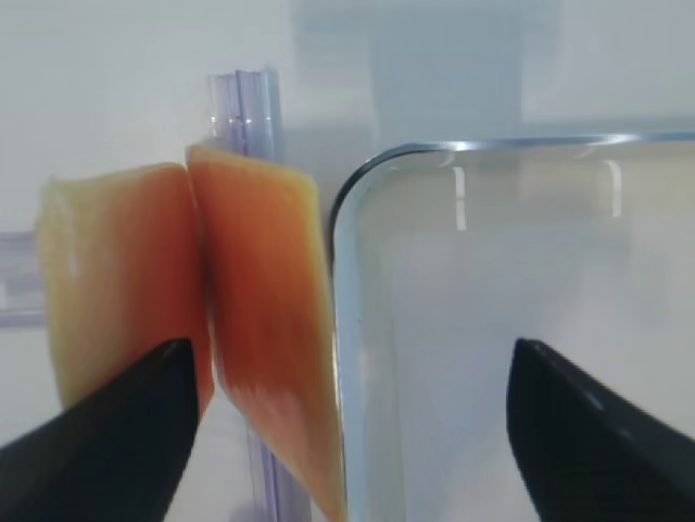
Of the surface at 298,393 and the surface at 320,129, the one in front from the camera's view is the surface at 298,393.
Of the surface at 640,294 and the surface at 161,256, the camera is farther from the surface at 640,294.
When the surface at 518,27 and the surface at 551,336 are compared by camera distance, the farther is the surface at 551,336.
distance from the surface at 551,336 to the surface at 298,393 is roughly 12 centimetres
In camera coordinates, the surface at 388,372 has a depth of 21 centimetres.
